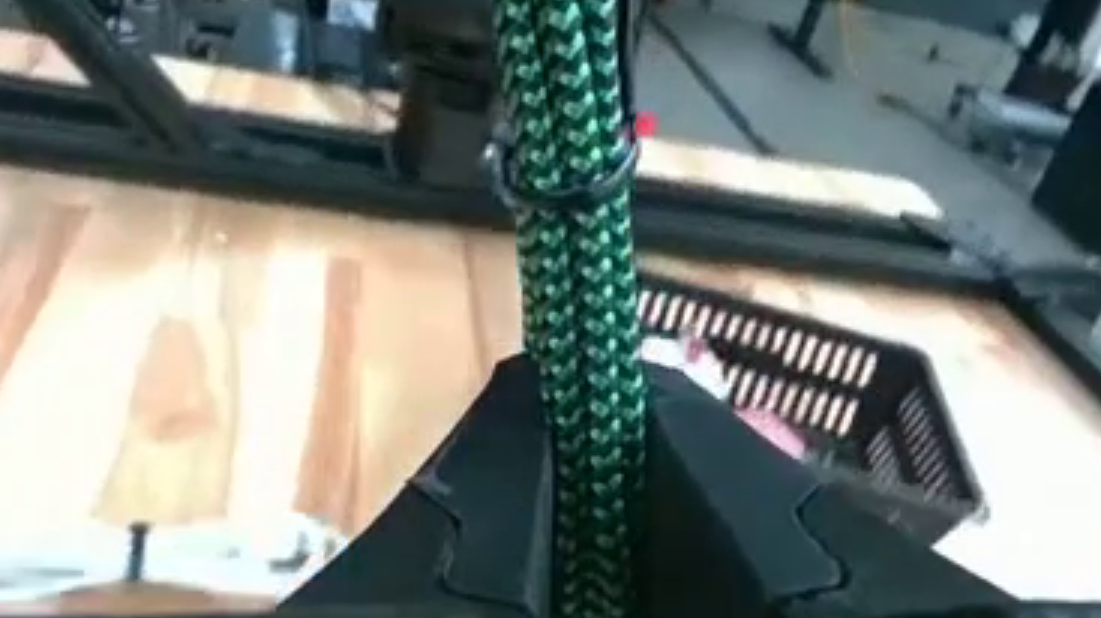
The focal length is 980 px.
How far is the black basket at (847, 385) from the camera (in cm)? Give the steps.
Real span ≈ 13.8 cm
Edge pixels: (706, 288), (979, 494)
Span in pixels = √((979 - 706)² + (494 - 288)²) = 342 px
Depth = focal length · real span / span in pixels = 980 · 13.8 / 342 = 39.5 cm
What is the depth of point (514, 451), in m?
0.082
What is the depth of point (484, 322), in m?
0.464
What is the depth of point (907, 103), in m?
4.129
